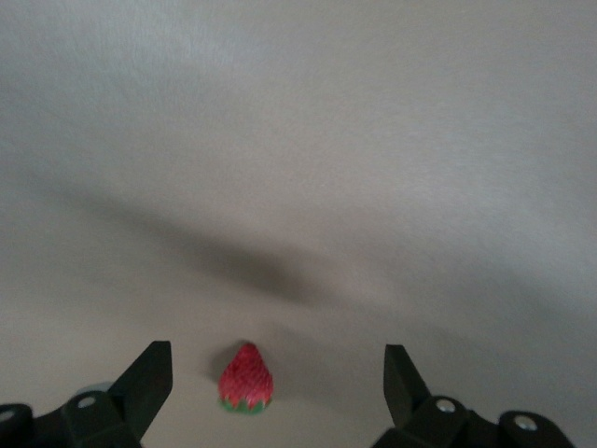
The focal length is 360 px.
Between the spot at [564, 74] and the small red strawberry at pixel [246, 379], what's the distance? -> About 23.3 cm.
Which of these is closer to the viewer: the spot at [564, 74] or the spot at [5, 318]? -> The spot at [564, 74].
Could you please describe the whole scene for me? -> The view looks onto a plain, greyish surface with soft shadows and a dark smudge-like patch near the middle. Near the bottom there is a red strawberry with a green leafy end. Black gripper fingers with visible metal screws reach in from the lower left and lower right.
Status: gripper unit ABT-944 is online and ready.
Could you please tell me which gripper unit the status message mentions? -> The status message mentions gripper unit ABT-944.
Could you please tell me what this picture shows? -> A red strawberry with a green base sits on a plain pale surface between two black gripper fingers.
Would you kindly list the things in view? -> A strawberry, two black gripper fingers, a pale surface.
